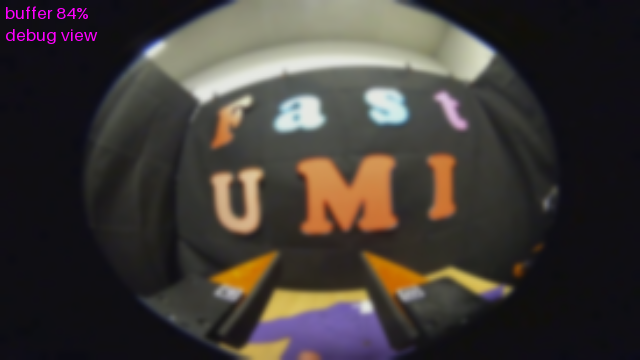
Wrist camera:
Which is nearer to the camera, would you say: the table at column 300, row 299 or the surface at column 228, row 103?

The table at column 300, row 299

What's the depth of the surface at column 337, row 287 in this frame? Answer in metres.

0.617 m

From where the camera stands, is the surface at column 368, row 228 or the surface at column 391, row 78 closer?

The surface at column 368, row 228

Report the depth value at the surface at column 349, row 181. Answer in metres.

0.624 m

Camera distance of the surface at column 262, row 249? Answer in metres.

0.665 m

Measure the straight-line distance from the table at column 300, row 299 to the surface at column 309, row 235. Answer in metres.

0.409 m

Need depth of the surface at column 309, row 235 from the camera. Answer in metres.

0.632 m

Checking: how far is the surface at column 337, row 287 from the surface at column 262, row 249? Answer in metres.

0.426 m

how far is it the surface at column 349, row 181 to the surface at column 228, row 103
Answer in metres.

1.017 m

